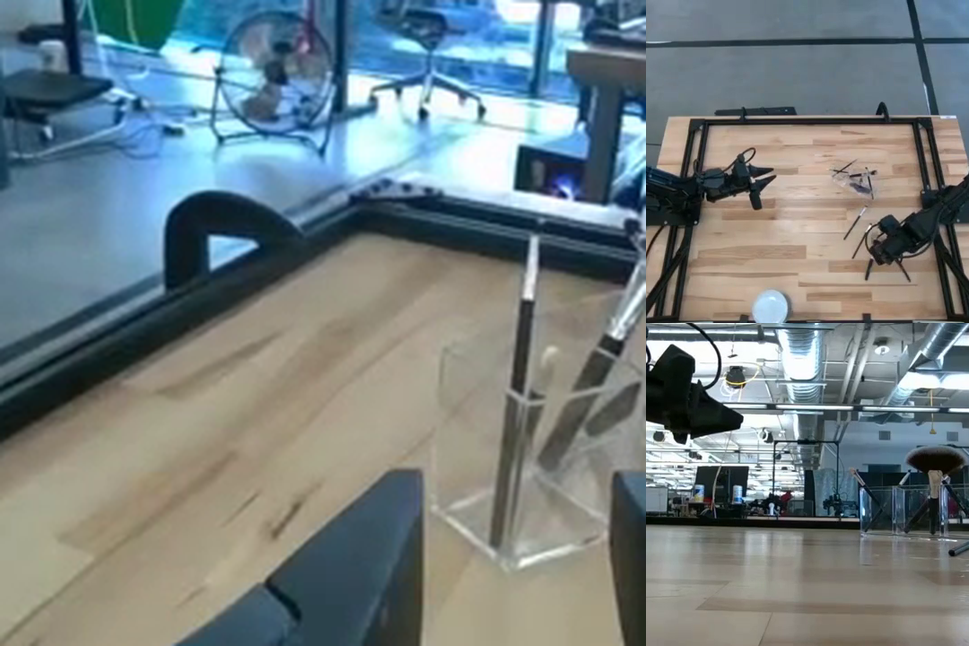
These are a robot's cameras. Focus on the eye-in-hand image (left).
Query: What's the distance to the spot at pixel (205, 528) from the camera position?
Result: 38.1 cm
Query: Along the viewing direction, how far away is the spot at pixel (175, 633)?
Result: 32.5 cm
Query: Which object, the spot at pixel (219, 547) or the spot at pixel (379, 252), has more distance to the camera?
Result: the spot at pixel (379, 252)
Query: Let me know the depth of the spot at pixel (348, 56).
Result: 452.0 cm
